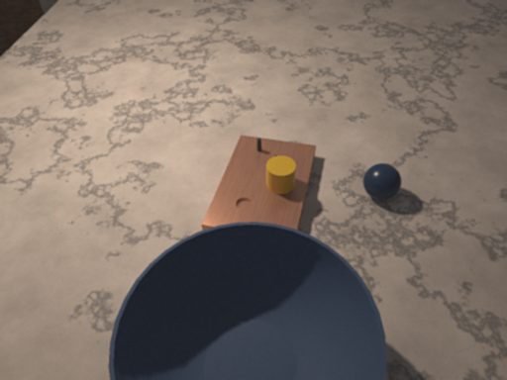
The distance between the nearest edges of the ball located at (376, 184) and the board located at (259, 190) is 5.8 centimeters.
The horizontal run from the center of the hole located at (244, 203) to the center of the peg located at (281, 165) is 4.8 centimeters.
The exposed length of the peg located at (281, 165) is 2.7 centimeters.
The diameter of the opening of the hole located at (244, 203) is 1.7 centimeters.
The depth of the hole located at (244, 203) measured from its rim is 0.3 centimeters.
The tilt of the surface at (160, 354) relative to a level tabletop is 48 degrees.
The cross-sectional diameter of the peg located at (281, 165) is 3.1 centimeters.
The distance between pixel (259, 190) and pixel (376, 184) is 12.2 centimeters.
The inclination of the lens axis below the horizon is 47 degrees.
